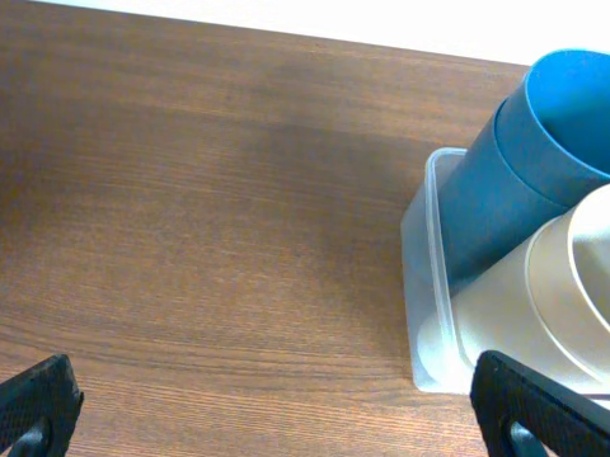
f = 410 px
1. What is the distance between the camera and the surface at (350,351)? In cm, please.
35.1
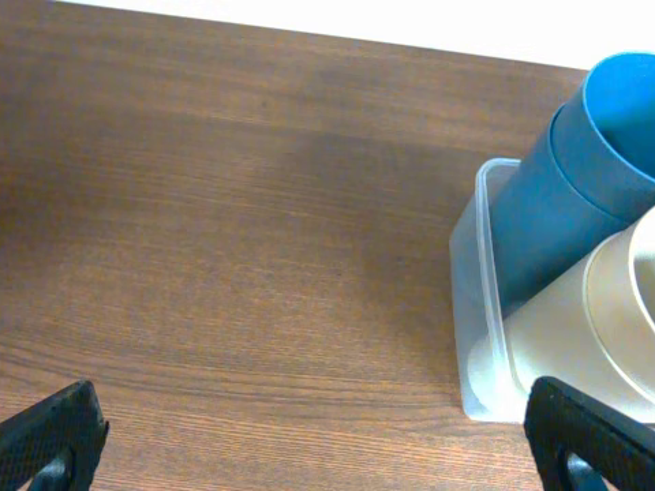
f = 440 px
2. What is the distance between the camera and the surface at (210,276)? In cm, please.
37.1
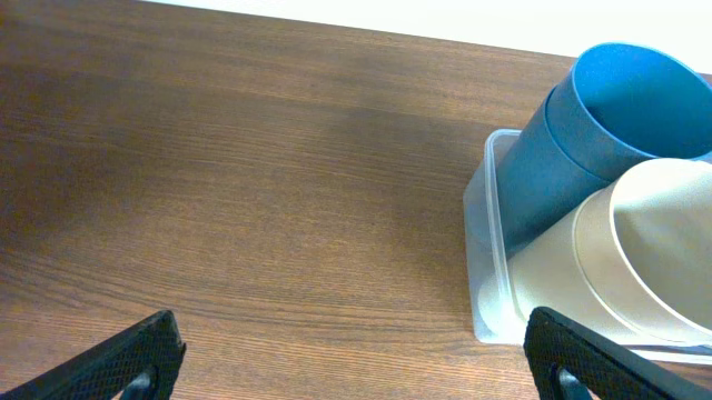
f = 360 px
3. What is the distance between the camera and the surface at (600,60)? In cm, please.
24.1
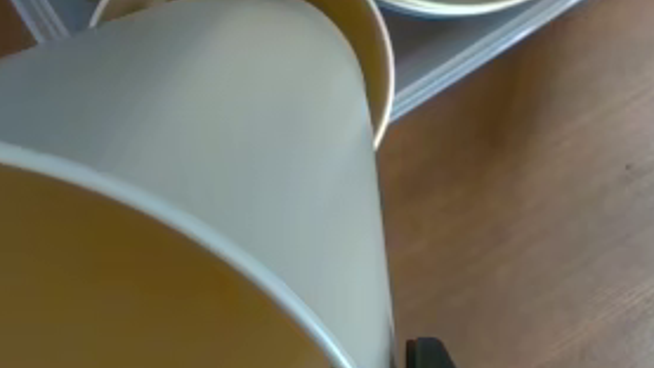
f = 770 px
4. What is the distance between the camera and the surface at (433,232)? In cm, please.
41.5
